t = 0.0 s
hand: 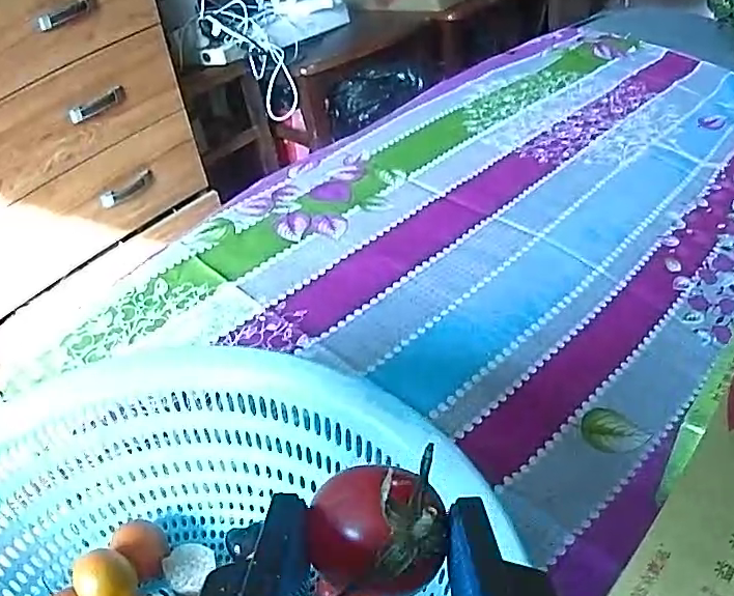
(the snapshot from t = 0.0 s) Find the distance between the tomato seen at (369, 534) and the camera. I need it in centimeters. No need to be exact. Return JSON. {"value_cm": 11}
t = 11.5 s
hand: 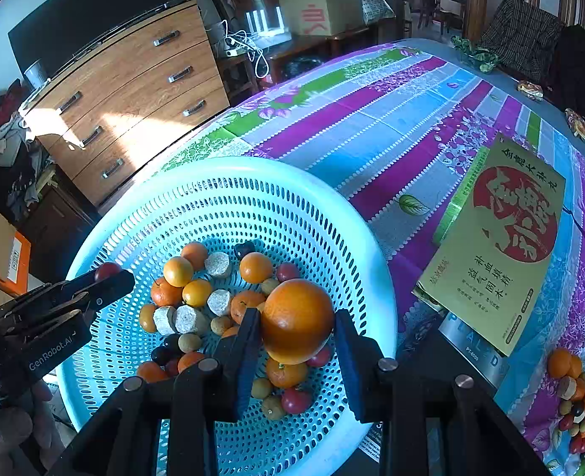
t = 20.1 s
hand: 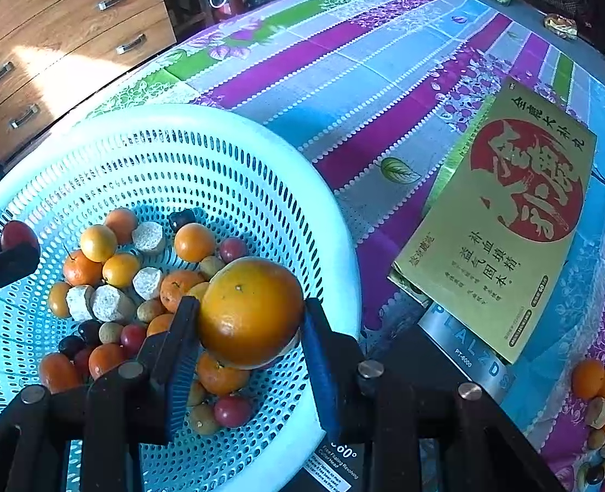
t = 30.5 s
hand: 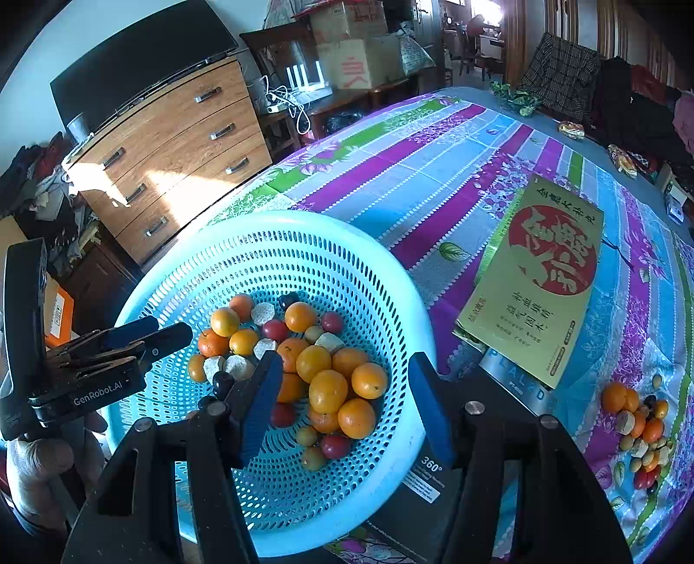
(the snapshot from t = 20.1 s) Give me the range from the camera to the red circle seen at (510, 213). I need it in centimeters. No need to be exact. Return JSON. {"value_cm": 22}
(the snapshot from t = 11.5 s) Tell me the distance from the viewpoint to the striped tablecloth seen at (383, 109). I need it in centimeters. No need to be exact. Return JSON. {"value_cm": 48}
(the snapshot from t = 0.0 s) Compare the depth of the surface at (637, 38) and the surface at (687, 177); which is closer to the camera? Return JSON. {"value": "surface at (687, 177)"}
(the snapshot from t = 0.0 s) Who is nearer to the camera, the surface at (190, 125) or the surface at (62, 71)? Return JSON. {"value": "surface at (62, 71)"}
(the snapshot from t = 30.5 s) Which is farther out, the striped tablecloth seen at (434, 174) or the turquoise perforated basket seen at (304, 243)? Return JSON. {"value": "striped tablecloth"}
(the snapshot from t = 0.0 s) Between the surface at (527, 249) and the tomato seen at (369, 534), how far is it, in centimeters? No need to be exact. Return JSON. {"value_cm": 47}
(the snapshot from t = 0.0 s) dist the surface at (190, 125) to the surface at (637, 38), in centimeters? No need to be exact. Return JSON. {"value_cm": 84}
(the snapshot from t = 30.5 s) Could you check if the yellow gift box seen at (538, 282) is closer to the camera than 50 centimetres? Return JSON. {"value": true}
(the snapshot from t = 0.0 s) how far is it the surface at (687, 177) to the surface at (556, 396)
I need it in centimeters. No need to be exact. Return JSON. {"value_cm": 35}
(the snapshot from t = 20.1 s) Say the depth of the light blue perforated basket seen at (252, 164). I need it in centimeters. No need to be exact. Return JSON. {"value_cm": 26}
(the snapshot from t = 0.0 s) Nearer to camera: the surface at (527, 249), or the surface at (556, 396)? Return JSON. {"value": "surface at (556, 396)"}
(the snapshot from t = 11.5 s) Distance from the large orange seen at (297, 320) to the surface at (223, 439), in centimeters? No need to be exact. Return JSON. {"value_cm": 22}
